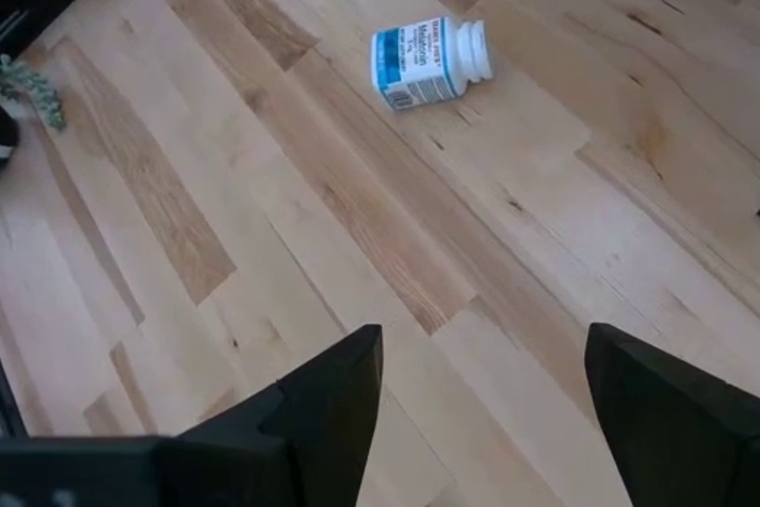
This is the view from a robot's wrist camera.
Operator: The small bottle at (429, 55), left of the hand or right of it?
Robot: Left.
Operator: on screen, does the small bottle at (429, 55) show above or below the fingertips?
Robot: Above.
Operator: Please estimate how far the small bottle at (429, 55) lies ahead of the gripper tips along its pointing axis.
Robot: Around 26.0 cm.
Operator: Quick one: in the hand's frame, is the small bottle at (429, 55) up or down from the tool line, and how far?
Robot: Up 7.8 cm.
